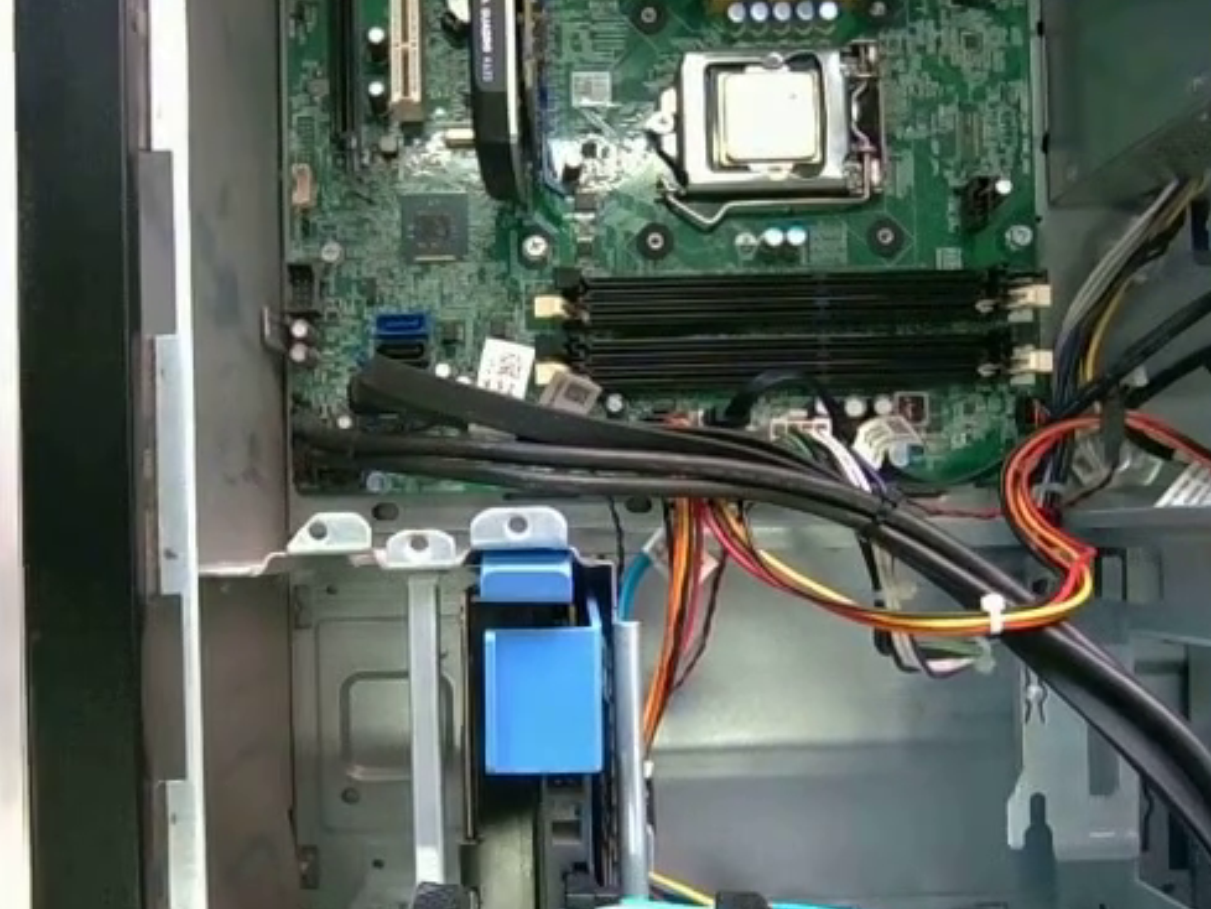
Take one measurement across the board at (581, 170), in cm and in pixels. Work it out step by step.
Physical size ≈ 24.3 cm
Edges: (290, 178), (1030, 160)
Size in the image = √((1030 − 290)² + (178 − 160)²) = 740 px
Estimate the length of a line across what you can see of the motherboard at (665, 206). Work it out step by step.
Physical size ≈ 24.4 cm
Edges: (288, 206), (1033, 206)
Size in the image = 1033 − 288 = 745 px
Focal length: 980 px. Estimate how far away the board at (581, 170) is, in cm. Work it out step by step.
Distance = focal length × physical size / size in the image = 980 × 24.3 / 740 = 32.2 cm
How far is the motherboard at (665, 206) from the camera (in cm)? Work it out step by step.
Distance = focal length × physical size / size in the image = 980 × 24.4 / 745 = 32.1 cm
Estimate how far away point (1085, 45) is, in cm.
30.2
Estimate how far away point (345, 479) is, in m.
0.309
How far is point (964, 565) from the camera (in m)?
0.246
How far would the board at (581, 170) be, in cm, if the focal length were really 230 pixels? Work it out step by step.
Distance = focal length × physical size / size in the image = 230 × 24.3 / 740 = 7.6 cm
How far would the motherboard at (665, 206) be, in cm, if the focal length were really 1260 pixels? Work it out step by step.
Distance = focal length × physical size / size in the image = 1260 × 24.4 / 745 = 41.3 cm
